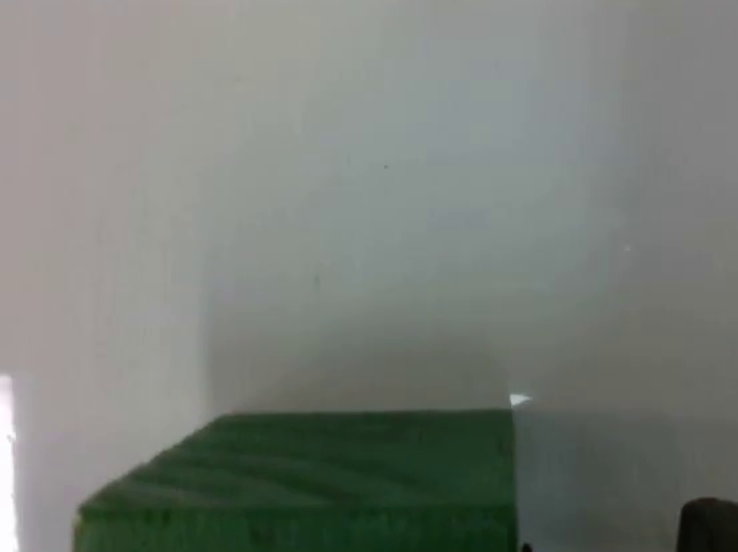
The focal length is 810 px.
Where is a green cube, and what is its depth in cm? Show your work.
Pixel: (366, 522)
Endpoints: (78, 522), (515, 522)
Size in pixels = 515 − 78 = 437 px
True size ≈ 5.0 cm
Distance = focal length × true size / size in pixels = 810 × 5.0 / 437 = 9.3 cm
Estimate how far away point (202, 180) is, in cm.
13.9
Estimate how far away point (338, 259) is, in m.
0.138
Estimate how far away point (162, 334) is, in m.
0.143
